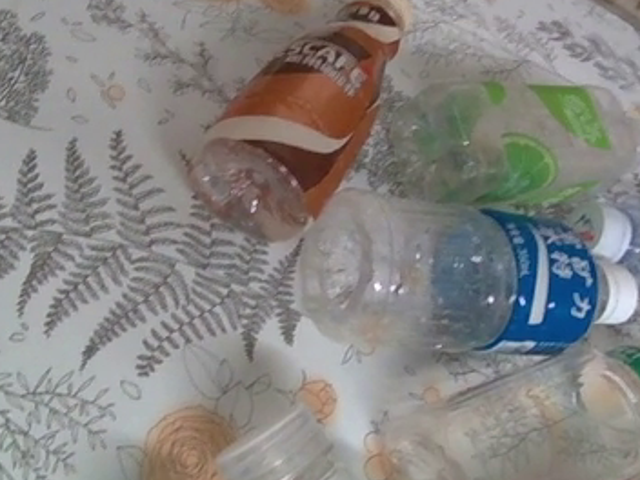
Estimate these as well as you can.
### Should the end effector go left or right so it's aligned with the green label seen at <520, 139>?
right

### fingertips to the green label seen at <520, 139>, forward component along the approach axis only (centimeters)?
23cm

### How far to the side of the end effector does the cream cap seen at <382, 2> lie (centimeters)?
right 3cm

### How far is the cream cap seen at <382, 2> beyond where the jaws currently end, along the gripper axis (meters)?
0.29m

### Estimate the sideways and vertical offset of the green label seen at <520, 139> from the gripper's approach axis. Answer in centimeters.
right 9cm, down 7cm

